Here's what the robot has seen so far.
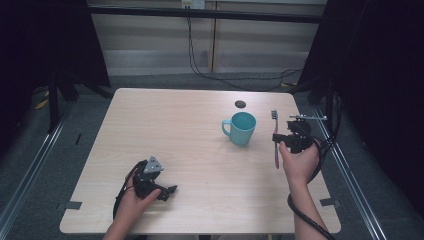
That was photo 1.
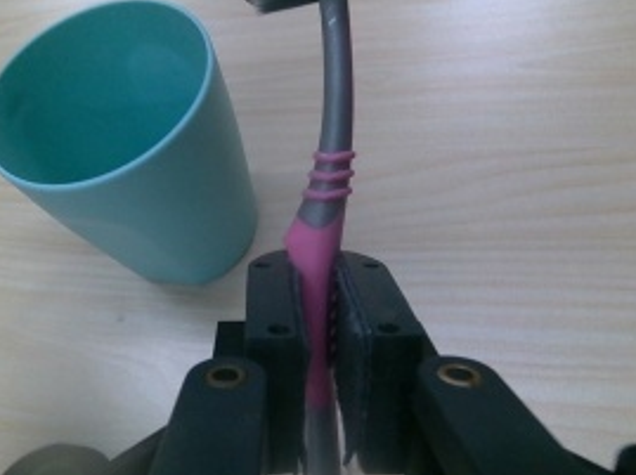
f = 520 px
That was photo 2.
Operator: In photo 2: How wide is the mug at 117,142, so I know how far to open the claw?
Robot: roughly 0.074 m
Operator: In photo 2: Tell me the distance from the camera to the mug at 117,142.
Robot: It's about 0.242 m away.
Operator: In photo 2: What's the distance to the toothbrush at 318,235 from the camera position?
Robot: It's about 0.095 m away.
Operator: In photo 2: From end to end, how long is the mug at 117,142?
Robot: Maybe 0.122 m.
